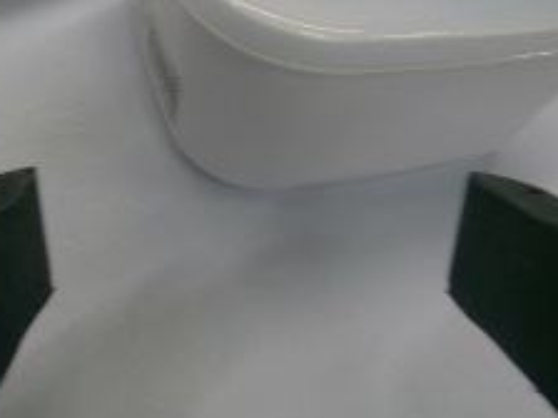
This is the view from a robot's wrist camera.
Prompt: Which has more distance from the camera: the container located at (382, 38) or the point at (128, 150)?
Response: the point at (128, 150)

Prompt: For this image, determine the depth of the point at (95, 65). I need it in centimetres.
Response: 16.5 cm

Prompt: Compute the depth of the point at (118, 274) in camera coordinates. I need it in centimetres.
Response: 13.2 cm

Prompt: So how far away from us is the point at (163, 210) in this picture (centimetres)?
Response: 14.5 cm

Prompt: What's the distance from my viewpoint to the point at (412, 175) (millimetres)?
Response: 175 mm

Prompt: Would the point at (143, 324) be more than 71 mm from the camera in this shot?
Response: yes

